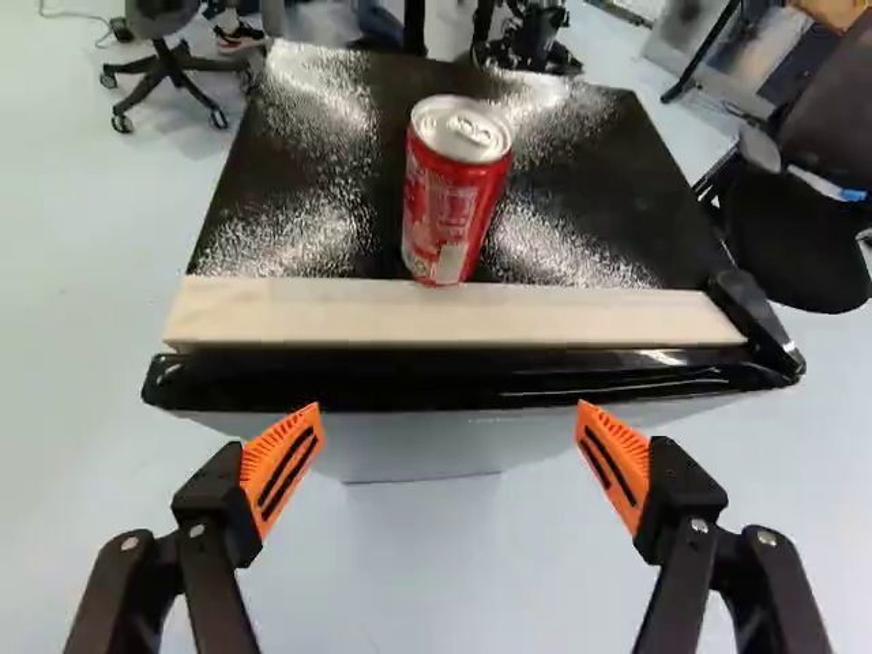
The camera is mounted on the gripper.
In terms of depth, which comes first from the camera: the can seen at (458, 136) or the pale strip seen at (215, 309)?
can
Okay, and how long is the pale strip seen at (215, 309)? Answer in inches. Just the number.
16.0
